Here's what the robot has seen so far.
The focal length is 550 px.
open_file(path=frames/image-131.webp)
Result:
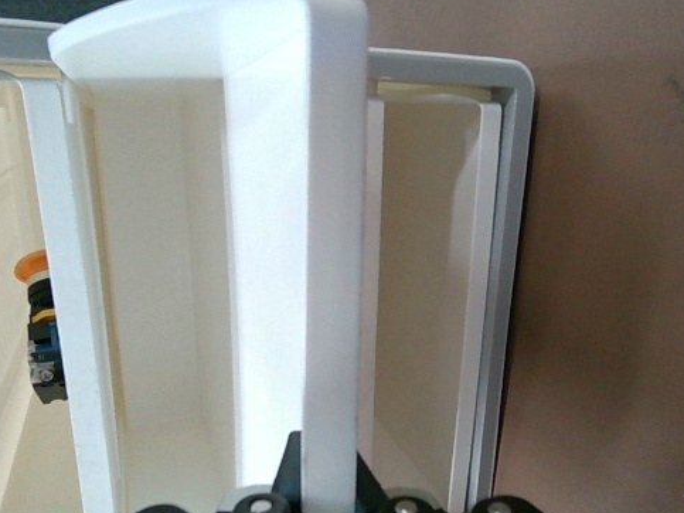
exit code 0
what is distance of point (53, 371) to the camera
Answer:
27 centimeters
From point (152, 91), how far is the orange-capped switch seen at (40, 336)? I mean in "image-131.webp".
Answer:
13 centimeters
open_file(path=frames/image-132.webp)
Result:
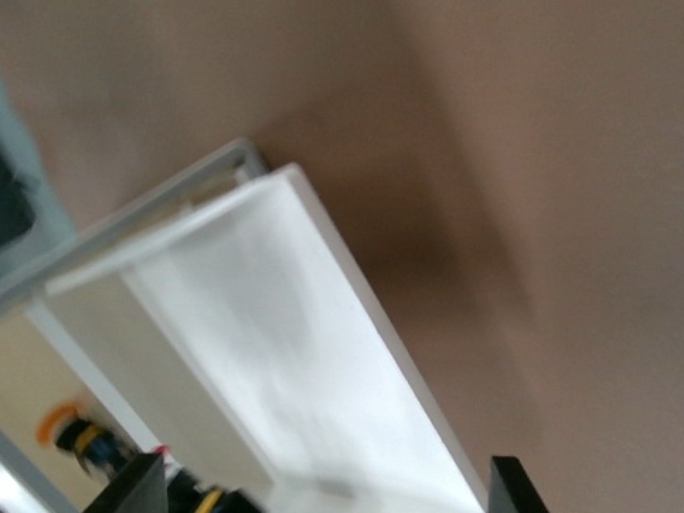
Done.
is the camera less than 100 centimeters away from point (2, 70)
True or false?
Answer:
True
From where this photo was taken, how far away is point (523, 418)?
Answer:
48 centimeters
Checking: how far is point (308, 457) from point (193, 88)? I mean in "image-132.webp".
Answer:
33 centimeters
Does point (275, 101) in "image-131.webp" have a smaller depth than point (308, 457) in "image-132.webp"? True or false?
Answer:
True
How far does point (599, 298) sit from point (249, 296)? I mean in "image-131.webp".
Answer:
16 centimeters
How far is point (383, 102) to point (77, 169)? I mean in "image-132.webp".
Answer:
47 centimeters
